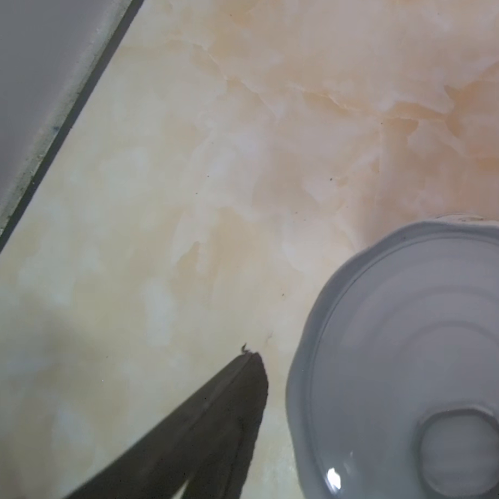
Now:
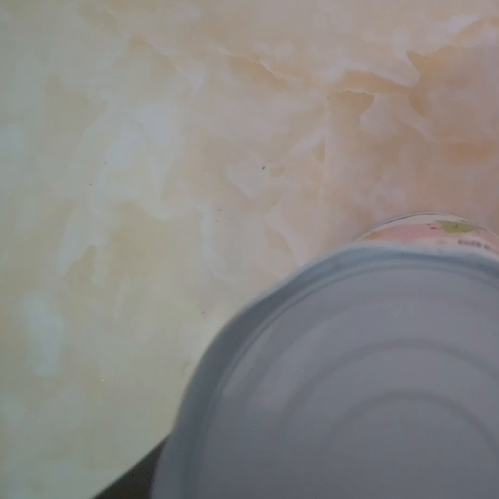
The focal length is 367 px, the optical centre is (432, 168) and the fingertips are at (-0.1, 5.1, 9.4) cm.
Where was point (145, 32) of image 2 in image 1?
[240, 75]
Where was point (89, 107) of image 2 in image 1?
[196, 133]
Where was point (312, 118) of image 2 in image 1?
[369, 139]
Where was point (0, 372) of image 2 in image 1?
[125, 342]
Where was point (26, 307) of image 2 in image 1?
[145, 291]
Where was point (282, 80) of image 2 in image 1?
[345, 110]
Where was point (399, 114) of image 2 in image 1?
[438, 136]
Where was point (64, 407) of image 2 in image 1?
[173, 371]
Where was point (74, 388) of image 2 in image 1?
[181, 355]
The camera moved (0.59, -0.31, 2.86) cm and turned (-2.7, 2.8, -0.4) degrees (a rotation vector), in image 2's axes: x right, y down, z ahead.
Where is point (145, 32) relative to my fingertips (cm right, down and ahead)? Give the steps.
In image 1: (240, 75)
Lens distortion: small
Corrected for the turn = (240, 75) rotated by (2.7, -2.8, 0.4) degrees = (214, 52)
Disparity in x = 214 - 145 = 69 px
Pixels from centre = 214 - 432 = -218 px
Depth = (focal length × move right - pixels from centre × move ahead) / disparity = (367 × 0.59 - (-218) × 2.86) / 69 = (216.53 - (-623.48)) / 69 = 840.01 / 69 = 12.2 cm
Right of the camera ≈ -9.6 cm
Down from the camera ≈ -4.2 cm
From the fingertips = (right, down, depth) - fingertips = (-9.6, -4.2, 12.2) - (-0.1, 5.1, 9.4) = (-9.5, -9.3, 2.8) cm
Between the fingers? no
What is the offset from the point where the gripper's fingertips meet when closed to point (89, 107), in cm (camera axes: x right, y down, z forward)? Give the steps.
In image 1: (196, 133)
Lens distortion: small
Corrected for the turn = (196, 133) rotated by (2.7, -2.8, 0.4) degrees = (169, 112)
Disparity in x = 169 - 89 = 80 px
Pixels from centre = 169 - 432 = -263 px
Depth = (focal length × move right - pixels from centre × move ahead) / disparity = (367 × 0.59 - (-263) × 2.86) / 80 = (216.53 - (-752.18)) / 80 = 968.71 / 80 = 12.1 cm
Right of the camera = (x - centre x) × depth / focal length = (89 - 432) × 12.1 / 367 = -11.3 cm
Down from the camera = (y - centre y) × depth / focal length = (107 - 168) × 12.1 / 367 = -2.0 cm
From the fingertips = (right, down, depth) - fingertips = (-11.3, -2.0, 12.1) - (-0.1, 5.1, 9.4) = (-11.2, -7.1, 2.7) cm
Between the fingers? no
